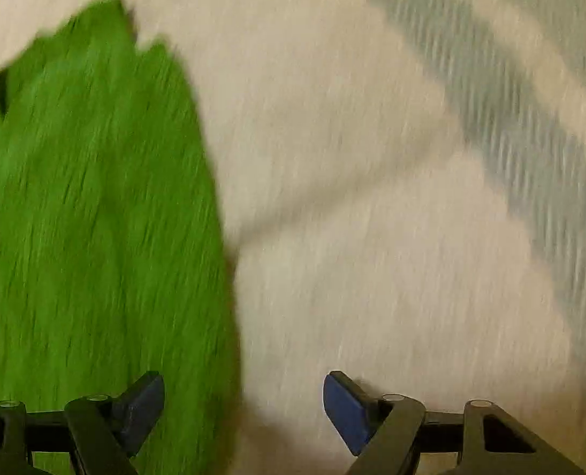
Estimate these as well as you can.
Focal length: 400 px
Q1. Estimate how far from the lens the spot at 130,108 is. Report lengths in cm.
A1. 28.7 cm

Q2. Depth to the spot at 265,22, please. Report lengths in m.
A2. 0.285 m

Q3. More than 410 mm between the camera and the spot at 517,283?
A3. no

